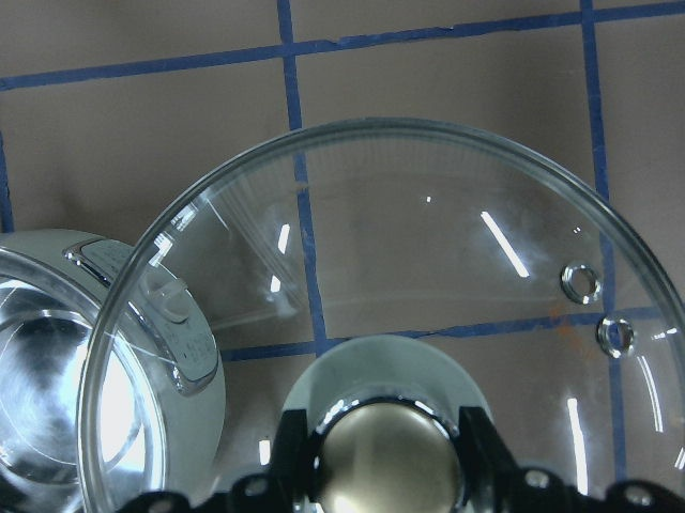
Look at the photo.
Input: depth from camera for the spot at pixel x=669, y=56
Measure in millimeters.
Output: Estimated at 389 mm.
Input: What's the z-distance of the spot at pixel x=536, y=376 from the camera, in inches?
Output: It's about 15.7 in away.
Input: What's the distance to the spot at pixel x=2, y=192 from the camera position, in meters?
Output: 0.404 m or so.
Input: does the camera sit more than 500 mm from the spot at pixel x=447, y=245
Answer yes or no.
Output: no
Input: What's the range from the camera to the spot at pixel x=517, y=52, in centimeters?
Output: I'd say 39.1 cm.
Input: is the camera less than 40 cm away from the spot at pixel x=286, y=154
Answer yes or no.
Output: yes
